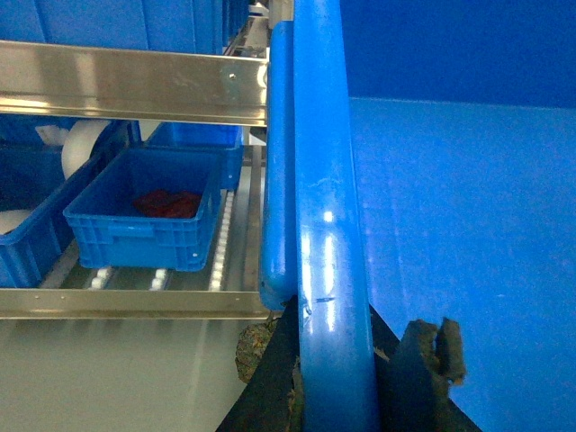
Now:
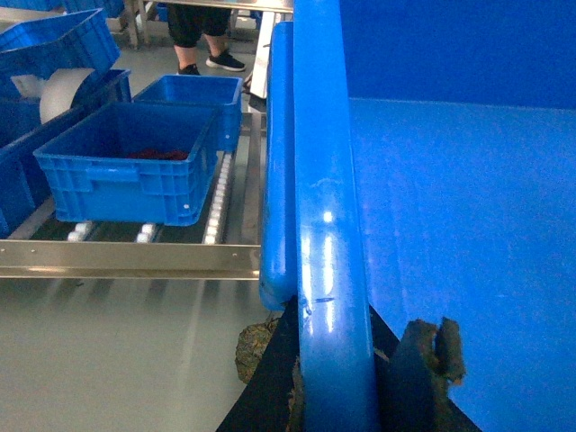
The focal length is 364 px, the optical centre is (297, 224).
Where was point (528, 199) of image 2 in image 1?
[529, 197]
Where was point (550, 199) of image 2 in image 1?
[551, 197]
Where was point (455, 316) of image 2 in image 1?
[456, 316]
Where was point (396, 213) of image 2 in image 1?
[397, 212]
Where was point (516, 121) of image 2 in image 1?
[517, 120]
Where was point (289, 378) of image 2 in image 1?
on the gripper
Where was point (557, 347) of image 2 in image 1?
[558, 346]
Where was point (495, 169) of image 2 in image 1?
[496, 168]
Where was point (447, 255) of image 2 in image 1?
[448, 253]
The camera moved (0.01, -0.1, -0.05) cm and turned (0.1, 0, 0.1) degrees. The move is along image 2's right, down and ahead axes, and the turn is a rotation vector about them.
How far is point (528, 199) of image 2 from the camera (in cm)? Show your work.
Same point in image 1: (529, 197)
Lens distortion: small
Corrected for the turn = (529, 197) rotated by (-0.1, 0, -0.1) degrees = (529, 197)
Shift in y = 197 − 199 = -2 px, too small to triangulate
Estimated depth ≈ 27.8 cm
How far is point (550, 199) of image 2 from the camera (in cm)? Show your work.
Same point in image 1: (551, 197)
Lens distortion: small
Corrected for the turn = (551, 197) rotated by (-0.1, 0, -0.1) degrees = (551, 197)
Shift in y = 197 − 199 = -2 px, too small to triangulate
Estimated depth ≈ 27.9 cm
